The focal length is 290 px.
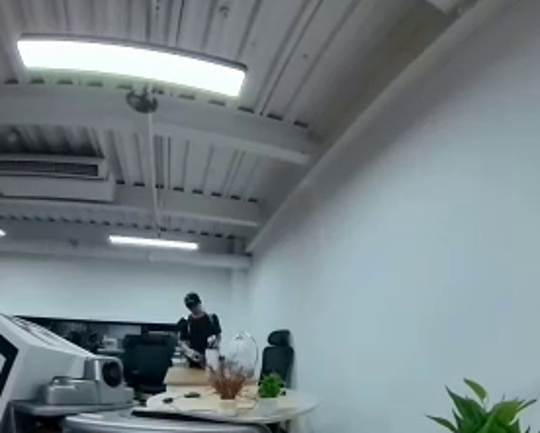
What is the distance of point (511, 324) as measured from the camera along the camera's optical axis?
77.4cm

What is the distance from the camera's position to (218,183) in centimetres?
357.0

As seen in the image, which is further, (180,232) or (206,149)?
(180,232)

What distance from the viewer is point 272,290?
3.332 m

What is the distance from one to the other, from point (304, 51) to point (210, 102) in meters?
0.839

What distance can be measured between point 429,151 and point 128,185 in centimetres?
327.2

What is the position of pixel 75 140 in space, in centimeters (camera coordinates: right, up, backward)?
(-185.9, 80.8, -277.8)

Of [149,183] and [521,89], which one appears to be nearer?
[521,89]

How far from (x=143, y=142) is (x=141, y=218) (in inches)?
72.42

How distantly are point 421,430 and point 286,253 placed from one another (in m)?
2.215

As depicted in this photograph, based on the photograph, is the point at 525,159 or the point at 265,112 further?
the point at 265,112

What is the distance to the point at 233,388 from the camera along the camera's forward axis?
1.140 meters

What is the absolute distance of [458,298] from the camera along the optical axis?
102.9cm

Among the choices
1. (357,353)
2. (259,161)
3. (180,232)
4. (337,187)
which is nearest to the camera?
(357,353)

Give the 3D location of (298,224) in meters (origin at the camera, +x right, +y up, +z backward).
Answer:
(0.270, -0.070, -2.896)

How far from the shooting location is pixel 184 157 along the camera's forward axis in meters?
3.121

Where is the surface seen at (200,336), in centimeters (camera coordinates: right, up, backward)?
(-76.8, -121.5, -295.7)

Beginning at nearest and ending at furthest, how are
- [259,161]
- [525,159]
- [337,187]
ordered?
[525,159] < [337,187] < [259,161]

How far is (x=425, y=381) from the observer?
1.070m

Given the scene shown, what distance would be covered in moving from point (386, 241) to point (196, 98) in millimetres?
1813

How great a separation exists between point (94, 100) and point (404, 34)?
6.842ft

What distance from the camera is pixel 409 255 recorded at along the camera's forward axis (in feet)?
4.522

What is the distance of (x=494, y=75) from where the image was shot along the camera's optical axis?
107.8cm
